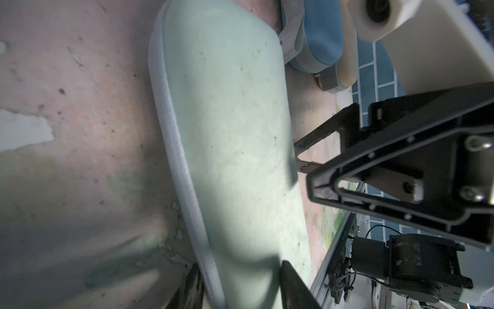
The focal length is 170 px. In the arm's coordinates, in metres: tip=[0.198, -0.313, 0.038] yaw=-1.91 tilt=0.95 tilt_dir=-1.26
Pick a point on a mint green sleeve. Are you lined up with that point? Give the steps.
Mint green sleeve: pixel (235, 138)
Going straight down, the gripper lands at: (241, 263)
Offset right in the picture ≈ -0.015 m
Offset up in the picture ≈ 0.061 m
Picture right, in the arm's axes = (cos(yaw), sin(yaw)) = (cos(-1.91), sin(-1.91)) = (-0.333, -0.943)
Picture up, in the arm's axes = (-sin(yaw), cos(yaw)) = (0.943, -0.333)
Move = offset right · picture right + offset up · picture up = -0.015 · (-0.333, -0.943) + 0.061 · (0.943, -0.333) = (0.063, -0.006) m
New position = tip + move = (0.198, -0.313) + (0.063, -0.006) = (0.261, -0.319) m
Distance to move = √(0.063² + (-0.006)²) = 0.063 m
Lined up (within 0.02 m)? 0.063 ≥ 0.02, so no
